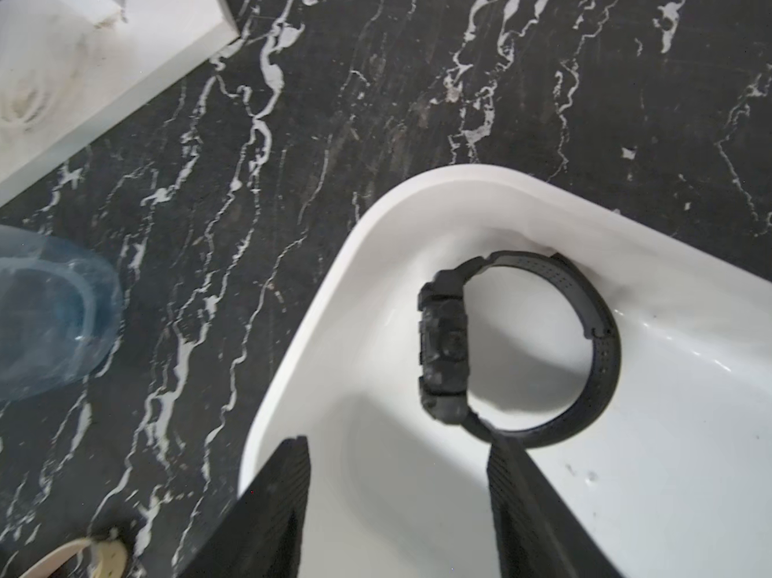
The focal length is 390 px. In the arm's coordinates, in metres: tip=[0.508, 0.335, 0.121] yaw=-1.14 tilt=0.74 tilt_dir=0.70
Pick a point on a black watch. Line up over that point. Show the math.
Black watch: pixel (445, 369)
Spot straight below the gripper: (435, 418)
Error right in the picture ≈ 0.004 m
Error up in the picture ≈ 0.017 m
Picture right, in the arm's axes = (cos(yaw), sin(yaw)) = (cos(-1.14), sin(-1.14)) = (0.418, -0.909)
Picture up, in the arm's axes = (-sin(yaw), cos(yaw)) = (0.909, 0.418)
Move = error right × picture right + error up × picture up = 0.004 × (0.418, -0.909) + 0.017 × (0.909, 0.418) = (0.017, 0.003) m
Goal = tip + move = (0.508, 0.335) + (0.017, 0.003) = (0.525, 0.338) m
Length of the move = √(0.017² + 0.003²) = 0.017 m
Already lined up (within 0.02 m)? 0.017 < 0.02, so yes
